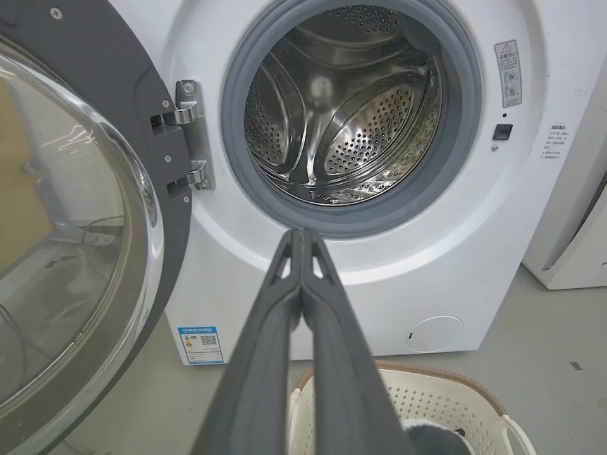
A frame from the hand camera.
camera range to the cream basket @ (463, 392): 0.46 m
the washing machine @ (424, 266) or the surface at (336, 39) in front: the washing machine @ (424, 266)
the washing machine @ (424, 266) distance from the cream basket @ (463, 392): 0.19 m
farther of the surface at (432, 266) and the surface at (112, 337): the surface at (432, 266)
depth of the surface at (446, 113): 0.42 m
distance from camera to the surface at (323, 158): 0.81 m
